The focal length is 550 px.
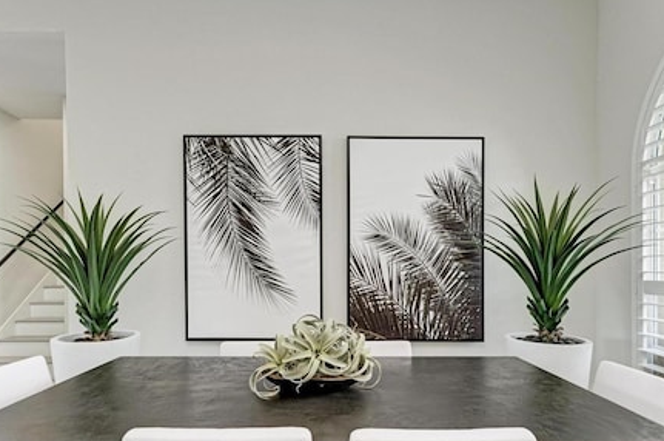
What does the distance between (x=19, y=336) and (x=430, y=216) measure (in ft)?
14.0

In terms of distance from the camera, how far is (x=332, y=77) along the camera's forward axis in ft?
12.0

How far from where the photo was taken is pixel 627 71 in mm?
3359

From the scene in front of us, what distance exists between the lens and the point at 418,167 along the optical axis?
3615mm

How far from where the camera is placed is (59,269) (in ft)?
10.0

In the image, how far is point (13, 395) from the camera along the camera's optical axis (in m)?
1.73

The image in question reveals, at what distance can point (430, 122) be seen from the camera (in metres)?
3.66

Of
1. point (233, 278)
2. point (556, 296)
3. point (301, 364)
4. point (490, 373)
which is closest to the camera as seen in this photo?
point (301, 364)

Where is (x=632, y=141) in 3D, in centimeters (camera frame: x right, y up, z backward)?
(176, 46, -328)

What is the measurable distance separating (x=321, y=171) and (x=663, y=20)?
2.06 metres

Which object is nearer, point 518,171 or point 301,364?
point 301,364

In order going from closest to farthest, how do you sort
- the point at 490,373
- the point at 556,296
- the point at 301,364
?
the point at 301,364, the point at 490,373, the point at 556,296

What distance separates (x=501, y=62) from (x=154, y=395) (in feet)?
10.1

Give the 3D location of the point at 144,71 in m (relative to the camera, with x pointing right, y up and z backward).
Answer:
(-1.22, 0.96, -3.64)

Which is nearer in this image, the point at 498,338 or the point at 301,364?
the point at 301,364

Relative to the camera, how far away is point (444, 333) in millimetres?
3543

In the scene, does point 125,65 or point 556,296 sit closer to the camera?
point 556,296

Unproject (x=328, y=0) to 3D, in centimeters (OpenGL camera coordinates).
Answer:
(-2, 142, -370)

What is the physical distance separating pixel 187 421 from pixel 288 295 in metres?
2.17

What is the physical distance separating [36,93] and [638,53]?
15.2 ft

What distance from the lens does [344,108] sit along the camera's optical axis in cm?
365

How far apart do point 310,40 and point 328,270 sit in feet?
4.94

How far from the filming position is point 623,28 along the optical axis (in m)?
3.43
